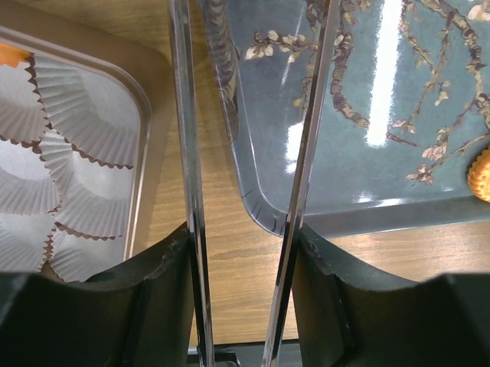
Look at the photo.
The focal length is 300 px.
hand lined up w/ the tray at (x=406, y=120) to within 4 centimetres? No.
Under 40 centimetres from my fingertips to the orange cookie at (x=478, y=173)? Yes.
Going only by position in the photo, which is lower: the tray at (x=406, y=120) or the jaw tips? The jaw tips.
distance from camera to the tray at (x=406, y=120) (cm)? Roughly 18.7 centimetres.
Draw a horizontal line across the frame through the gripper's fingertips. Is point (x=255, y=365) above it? No.
